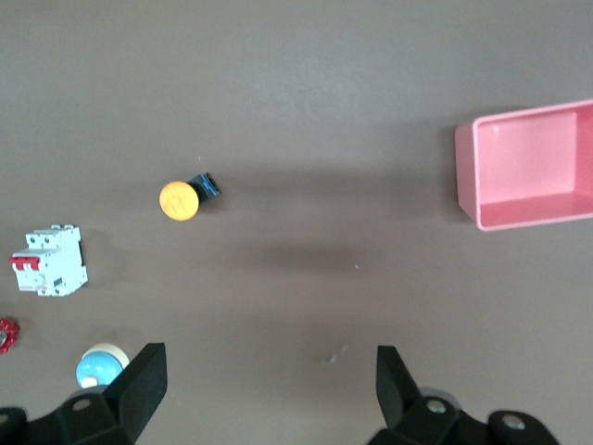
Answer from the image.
the yellow button at (179, 200) above/below tool axis (wrist cam): up: 6.0cm
the pink box at (528, 167) gripper-relative location: right: 27.1cm, up: 9.5cm, forward: 24.5cm
jaw tips to the yellow button at (179, 200) forward along the tool axis: 19.8cm
the yellow button at (179, 200) side-to-side offset from the gripper axis: left: 10.5cm
